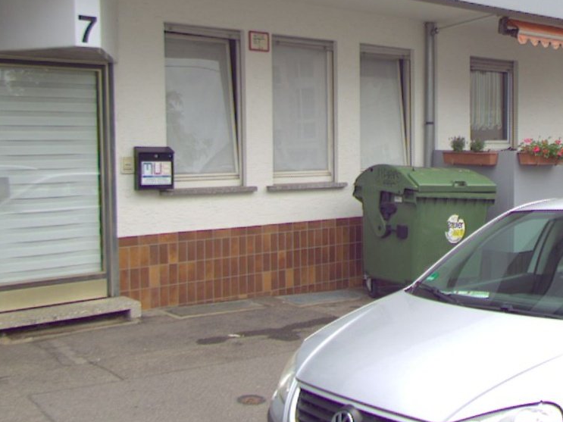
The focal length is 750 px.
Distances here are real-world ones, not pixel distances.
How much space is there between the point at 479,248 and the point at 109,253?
4.18m

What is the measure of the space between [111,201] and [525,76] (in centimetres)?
638

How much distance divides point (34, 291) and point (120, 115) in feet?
5.60

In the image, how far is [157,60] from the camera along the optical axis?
7.43 meters

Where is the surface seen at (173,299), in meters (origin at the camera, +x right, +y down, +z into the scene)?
(-1.04, 0.84, 7.64)

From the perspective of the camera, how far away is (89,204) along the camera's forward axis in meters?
7.22

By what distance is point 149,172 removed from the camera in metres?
7.32

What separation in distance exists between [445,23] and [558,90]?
9.72 feet

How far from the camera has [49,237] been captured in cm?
702

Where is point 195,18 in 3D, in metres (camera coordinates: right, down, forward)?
(-0.85, -1.87, 7.64)

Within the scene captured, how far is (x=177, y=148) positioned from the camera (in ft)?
25.5

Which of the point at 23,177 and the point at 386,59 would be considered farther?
the point at 386,59

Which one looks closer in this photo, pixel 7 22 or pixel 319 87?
pixel 7 22

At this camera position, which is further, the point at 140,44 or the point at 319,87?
the point at 319,87

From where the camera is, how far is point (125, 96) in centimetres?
728

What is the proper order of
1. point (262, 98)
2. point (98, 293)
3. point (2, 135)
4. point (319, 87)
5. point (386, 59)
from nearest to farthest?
point (2, 135)
point (98, 293)
point (262, 98)
point (319, 87)
point (386, 59)

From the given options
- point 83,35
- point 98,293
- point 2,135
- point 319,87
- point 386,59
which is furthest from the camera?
point 386,59

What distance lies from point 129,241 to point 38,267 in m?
0.83

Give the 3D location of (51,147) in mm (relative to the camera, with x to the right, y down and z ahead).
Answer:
(-2032, -552, 6965)

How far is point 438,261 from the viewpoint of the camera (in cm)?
406

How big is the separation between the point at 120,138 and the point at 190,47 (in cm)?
132

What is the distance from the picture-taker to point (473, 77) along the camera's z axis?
33.7 feet

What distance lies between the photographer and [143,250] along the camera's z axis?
740cm
